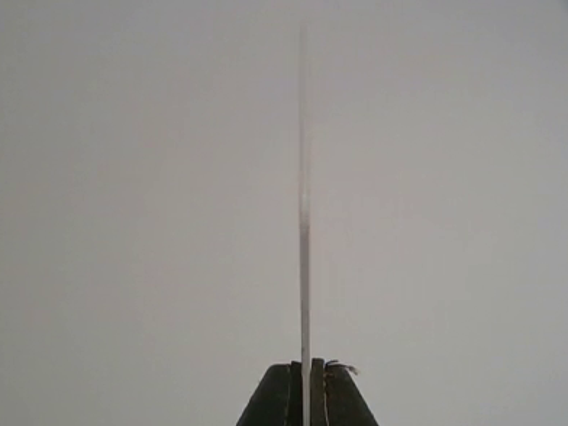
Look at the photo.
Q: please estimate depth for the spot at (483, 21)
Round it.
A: Its depth is about 24 inches.
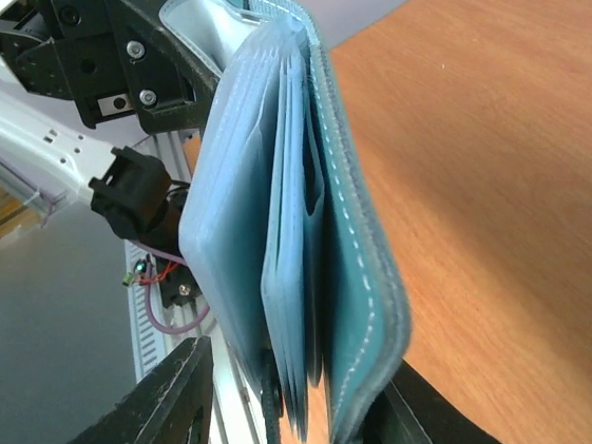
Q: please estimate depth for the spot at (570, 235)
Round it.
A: Its depth is about 15 inches.
